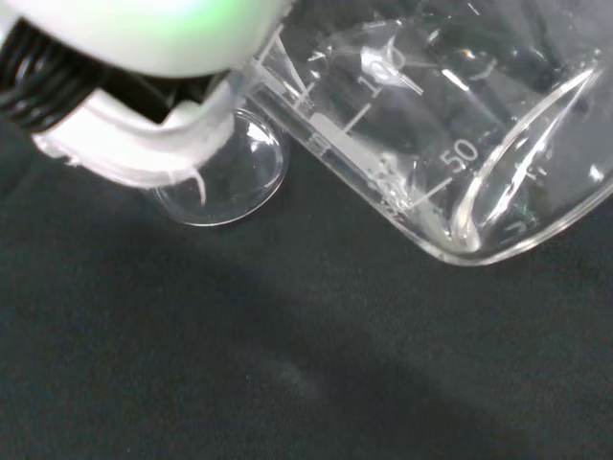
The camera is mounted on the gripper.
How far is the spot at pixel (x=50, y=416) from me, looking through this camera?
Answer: Approx. 205 millimeters.
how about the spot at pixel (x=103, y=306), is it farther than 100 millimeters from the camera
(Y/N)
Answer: Y.
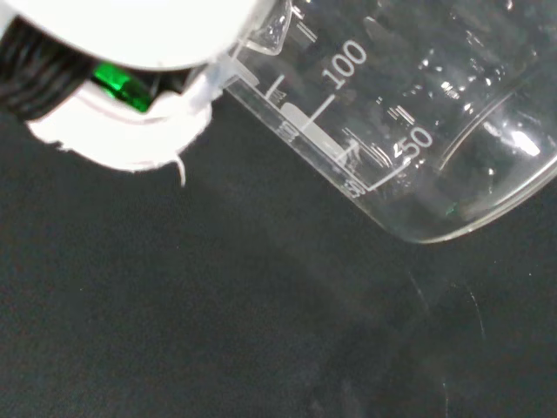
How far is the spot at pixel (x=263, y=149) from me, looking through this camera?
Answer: Approx. 266 millimeters.
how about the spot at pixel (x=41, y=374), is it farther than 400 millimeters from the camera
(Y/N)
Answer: N.
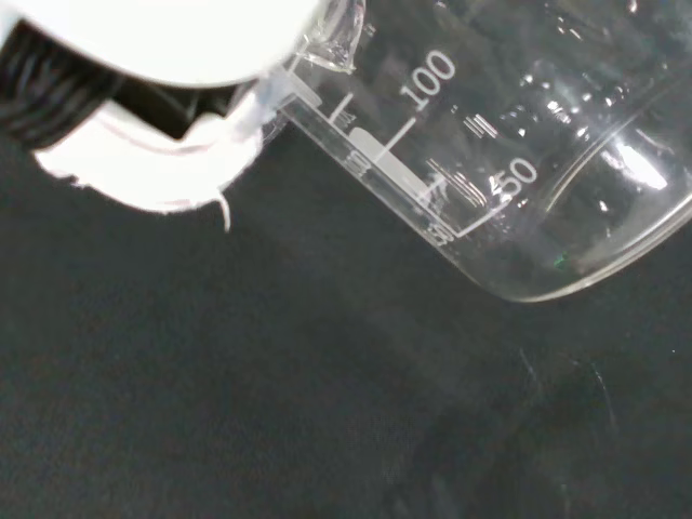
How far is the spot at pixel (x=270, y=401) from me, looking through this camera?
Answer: Approx. 260 millimeters.
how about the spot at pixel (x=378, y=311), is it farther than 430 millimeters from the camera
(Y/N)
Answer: N.
